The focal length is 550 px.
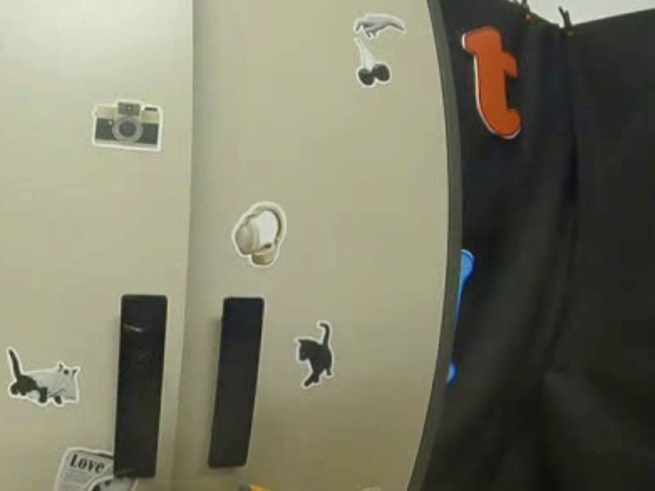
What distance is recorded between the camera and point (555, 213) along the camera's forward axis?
1082 mm

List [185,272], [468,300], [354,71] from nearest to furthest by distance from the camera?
[185,272] → [354,71] → [468,300]

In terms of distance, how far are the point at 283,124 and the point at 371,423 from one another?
27.6 centimetres

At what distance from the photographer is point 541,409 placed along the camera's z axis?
1082 millimetres

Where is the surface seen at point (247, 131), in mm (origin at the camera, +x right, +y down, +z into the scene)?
(-54, -92, 372)

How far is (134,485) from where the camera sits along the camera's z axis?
32.5 centimetres

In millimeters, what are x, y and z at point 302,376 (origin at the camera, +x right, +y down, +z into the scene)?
(-15, 109, 391)

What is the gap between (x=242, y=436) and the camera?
0.356 meters

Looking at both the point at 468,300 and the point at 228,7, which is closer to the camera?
the point at 228,7

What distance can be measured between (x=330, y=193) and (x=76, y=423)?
26.1 cm

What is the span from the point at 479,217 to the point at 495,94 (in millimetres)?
266

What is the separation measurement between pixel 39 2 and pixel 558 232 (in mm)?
1064

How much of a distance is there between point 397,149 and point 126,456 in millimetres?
335

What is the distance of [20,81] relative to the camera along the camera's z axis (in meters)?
0.291

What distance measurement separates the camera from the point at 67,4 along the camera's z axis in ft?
1.010

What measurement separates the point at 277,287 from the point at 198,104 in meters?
0.156

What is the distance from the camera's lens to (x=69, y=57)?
0.307 metres

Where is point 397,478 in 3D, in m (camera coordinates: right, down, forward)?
(0.082, 0.233, 0.451)

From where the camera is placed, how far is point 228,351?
0.348 meters

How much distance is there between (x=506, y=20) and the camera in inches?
41.31

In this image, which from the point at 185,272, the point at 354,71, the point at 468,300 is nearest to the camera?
the point at 185,272

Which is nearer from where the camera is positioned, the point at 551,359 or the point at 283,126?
the point at 283,126

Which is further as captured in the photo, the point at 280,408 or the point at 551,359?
the point at 551,359
